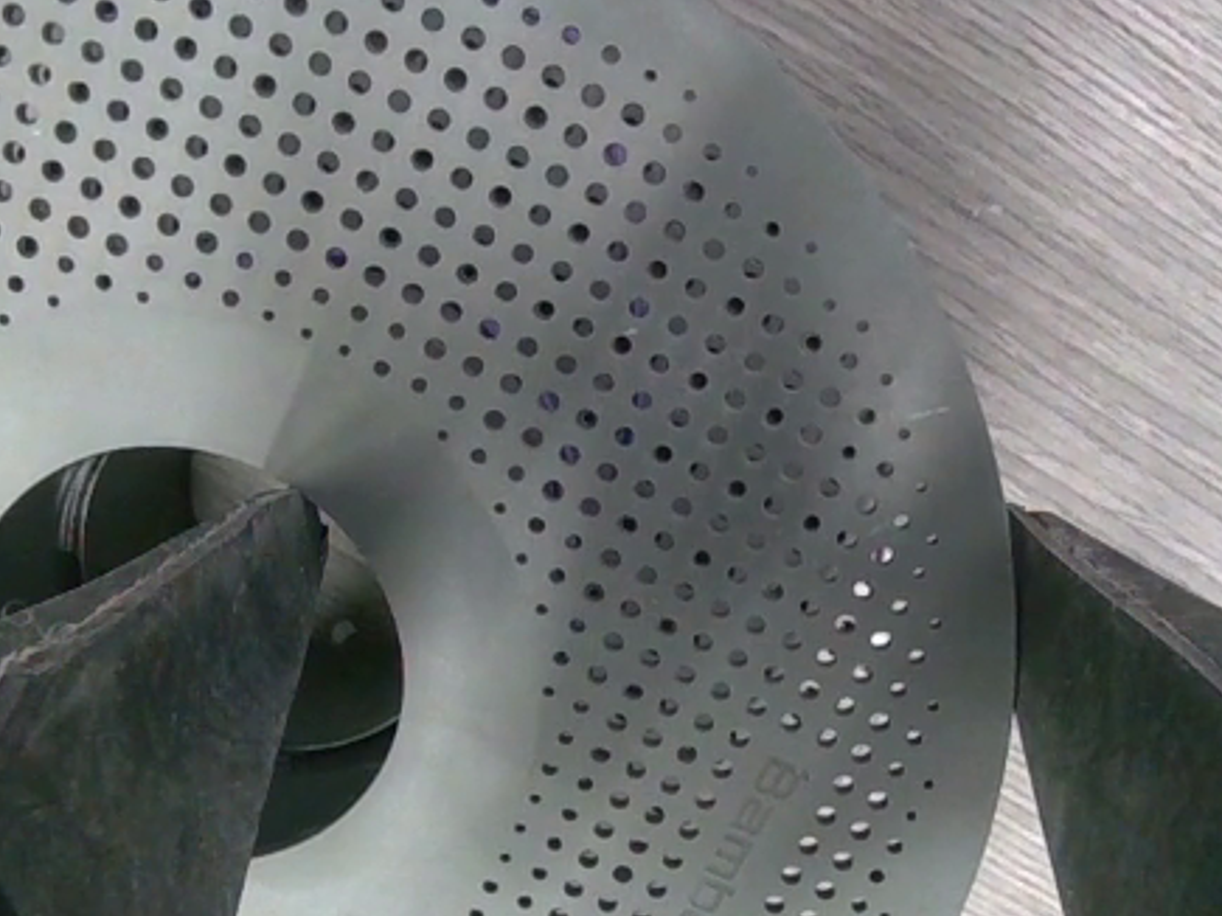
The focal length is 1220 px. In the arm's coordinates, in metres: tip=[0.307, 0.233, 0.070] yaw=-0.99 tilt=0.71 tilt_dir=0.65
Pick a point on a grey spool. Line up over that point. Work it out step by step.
Grey spool: at (110, 113)
Going straight down, the gripper lands at: (650, 529)
Gap right in the image ≈ -0.056 m
Gap up in the image ≈ 0.049 m
Image right, in the arm's axes = (cos(yaw), sin(yaw)) = (cos(-0.99), sin(-0.99)) = (0.549, -0.836)
Image up, in the arm's axes = (-sin(yaw), cos(yaw)) = (0.836, 0.549)
Move = gap right × image right + gap up × image up = -0.056 × (0.549, -0.836) + 0.049 × (0.836, 0.549) = (0.010, 0.074) m
Goal = tip + move = (0.307, 0.233) + (0.010, 0.074) = (0.317, 0.307) m
Distance to move = √(0.010² + 0.074²) = 0.075 m
Lined up to begin with (within 0.02 m)? 0.075 ≥ 0.02, so no
